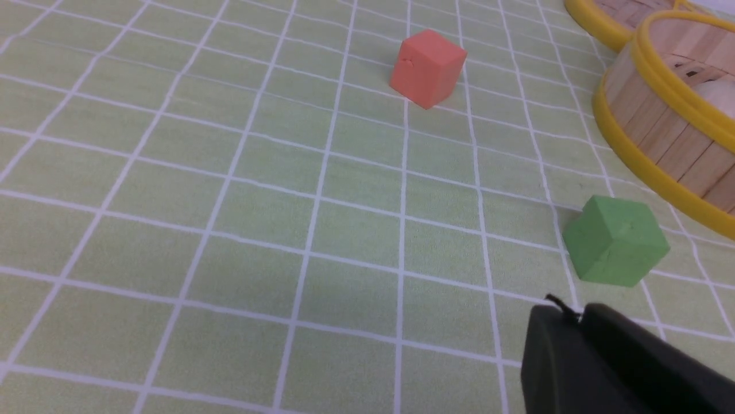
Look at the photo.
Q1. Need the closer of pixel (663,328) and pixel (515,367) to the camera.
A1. Pixel (515,367)

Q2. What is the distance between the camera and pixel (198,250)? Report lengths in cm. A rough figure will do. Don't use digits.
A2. Twenty-four centimetres

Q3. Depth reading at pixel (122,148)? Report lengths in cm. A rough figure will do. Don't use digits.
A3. Twenty-seven centimetres

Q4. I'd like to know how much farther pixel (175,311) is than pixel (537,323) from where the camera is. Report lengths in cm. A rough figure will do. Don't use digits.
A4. Eleven centimetres

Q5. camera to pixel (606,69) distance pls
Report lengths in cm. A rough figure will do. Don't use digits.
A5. Forty-five centimetres

